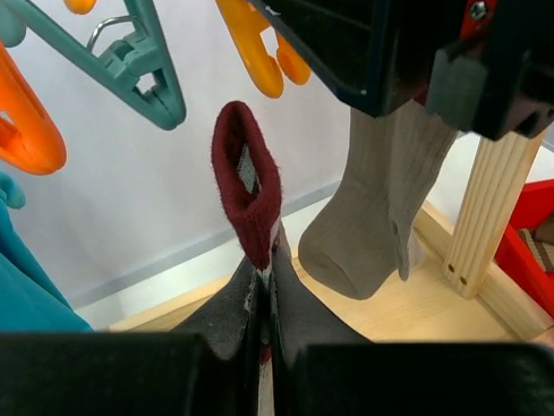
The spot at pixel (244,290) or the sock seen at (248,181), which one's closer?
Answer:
The spot at pixel (244,290)
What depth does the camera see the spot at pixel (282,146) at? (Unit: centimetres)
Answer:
62.3 cm
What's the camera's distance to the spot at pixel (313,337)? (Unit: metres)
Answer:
0.077 m
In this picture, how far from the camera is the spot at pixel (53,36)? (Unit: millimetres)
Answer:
101 mm
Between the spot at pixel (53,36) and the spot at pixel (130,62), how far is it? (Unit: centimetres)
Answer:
1.9 cm
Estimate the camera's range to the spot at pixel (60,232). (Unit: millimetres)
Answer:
536 mm
